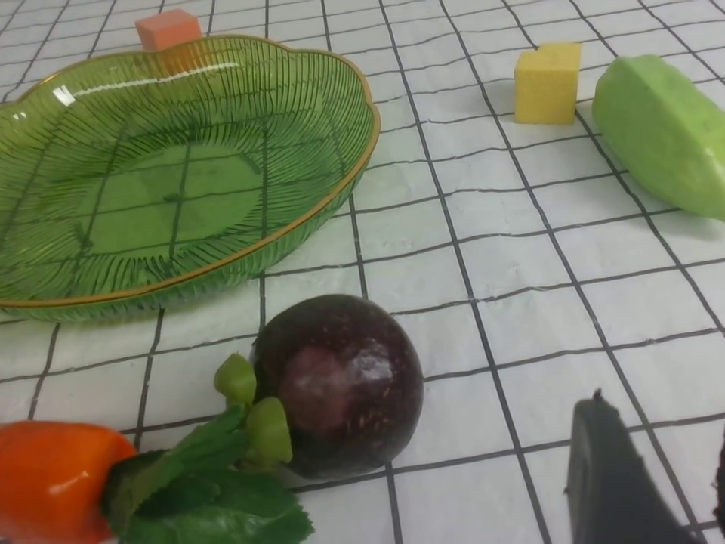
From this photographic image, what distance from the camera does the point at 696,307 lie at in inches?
11.22

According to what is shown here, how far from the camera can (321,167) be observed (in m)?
0.401

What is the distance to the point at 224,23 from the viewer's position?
583 millimetres

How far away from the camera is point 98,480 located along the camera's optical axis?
215mm

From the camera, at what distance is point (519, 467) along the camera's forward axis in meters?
0.242

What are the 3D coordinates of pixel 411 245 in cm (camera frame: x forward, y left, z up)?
(34.2, -2.4, 1.3)

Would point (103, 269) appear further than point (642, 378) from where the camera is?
Yes

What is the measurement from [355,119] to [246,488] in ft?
0.782

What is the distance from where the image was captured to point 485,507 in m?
0.233

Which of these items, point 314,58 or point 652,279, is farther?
point 314,58

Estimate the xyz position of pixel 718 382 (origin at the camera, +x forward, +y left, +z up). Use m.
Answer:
(0.256, -0.136, -0.042)

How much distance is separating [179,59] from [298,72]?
0.271 feet

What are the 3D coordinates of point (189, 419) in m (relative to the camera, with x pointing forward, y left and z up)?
(0.282, 0.070, -0.060)

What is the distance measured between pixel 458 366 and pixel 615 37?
310 mm

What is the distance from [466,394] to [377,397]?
0.202 feet

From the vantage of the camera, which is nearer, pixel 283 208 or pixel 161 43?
pixel 283 208

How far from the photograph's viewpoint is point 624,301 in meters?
0.293

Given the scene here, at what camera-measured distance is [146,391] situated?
0.297 metres

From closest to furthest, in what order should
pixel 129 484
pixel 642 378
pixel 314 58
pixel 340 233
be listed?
1. pixel 129 484
2. pixel 642 378
3. pixel 340 233
4. pixel 314 58

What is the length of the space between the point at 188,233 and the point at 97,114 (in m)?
0.132

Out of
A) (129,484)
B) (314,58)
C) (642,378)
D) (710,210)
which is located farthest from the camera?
(314,58)

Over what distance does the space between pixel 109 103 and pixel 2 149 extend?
0.229 feet

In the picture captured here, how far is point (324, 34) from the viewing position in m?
0.542
